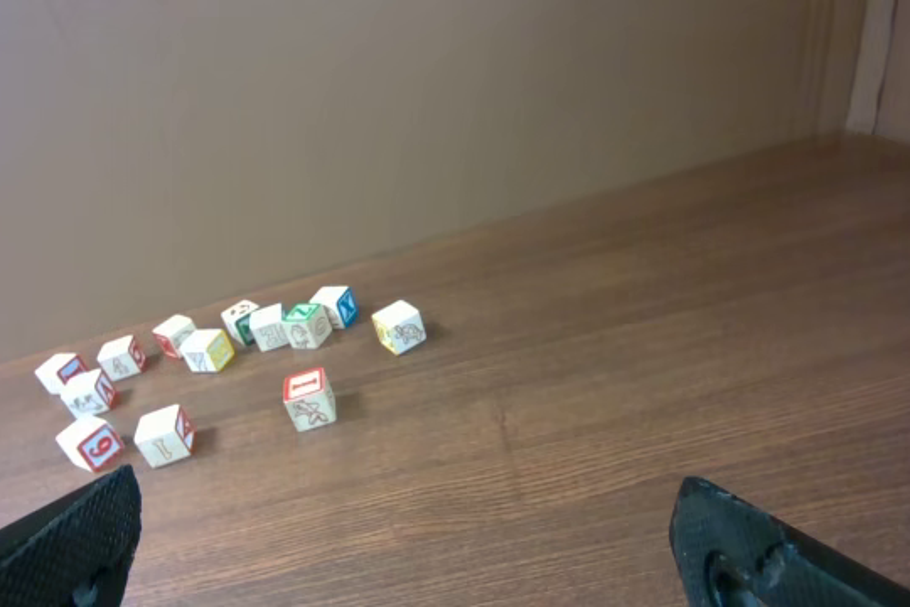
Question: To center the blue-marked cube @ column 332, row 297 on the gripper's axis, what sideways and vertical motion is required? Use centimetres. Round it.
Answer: left 7, down 14

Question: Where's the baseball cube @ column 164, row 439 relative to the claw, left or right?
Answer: left

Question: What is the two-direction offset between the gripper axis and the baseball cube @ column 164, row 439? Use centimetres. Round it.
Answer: left 18, down 18

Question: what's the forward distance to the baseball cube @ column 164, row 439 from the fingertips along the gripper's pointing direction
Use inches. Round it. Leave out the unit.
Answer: 10

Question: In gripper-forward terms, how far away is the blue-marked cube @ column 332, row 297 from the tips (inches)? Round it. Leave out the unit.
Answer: 15

